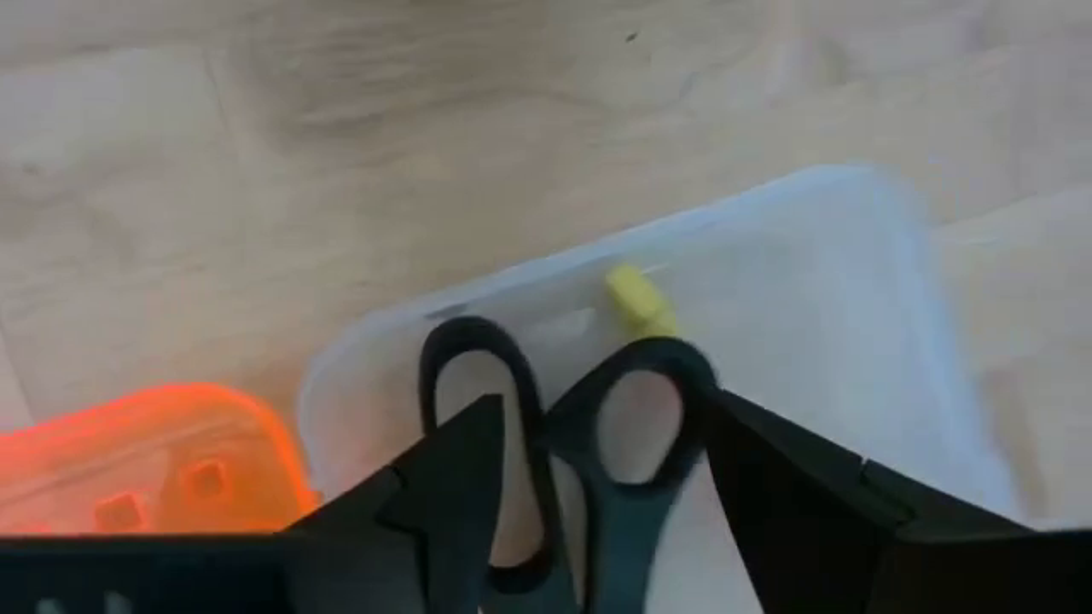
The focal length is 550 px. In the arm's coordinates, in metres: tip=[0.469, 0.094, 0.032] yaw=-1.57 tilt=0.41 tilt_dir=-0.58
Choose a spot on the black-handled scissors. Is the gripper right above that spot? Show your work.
Black-handled scissors: at (529, 587)
Spot straight below the gripper: (587, 401)
Gap right in the image ~ -0.013 m
Gap up in the image ~ -0.040 m
Image right, in the arm's axes = (cos(yaw), sin(yaw)) = (cos(-1.57), sin(-1.57)) = (0.001, -1.000)
Image up, in the arm's axes = (-sin(yaw), cos(yaw)) = (1.000, 0.001)
Move = gap right * image right + gap up * image up = -0.013 * (0.001, -1.000) + (-0.040) * (1.000, 0.001) = (-0.040, 0.013) m
Goal = tip + move = (0.469, 0.094) + (-0.040, 0.013) = (0.429, 0.107) m
Distance to move = sqrt((-0.040)**2 + 0.013**2) = 0.042 m
Lined up (within 0.02 m)? 0.042 >= 0.02, so no
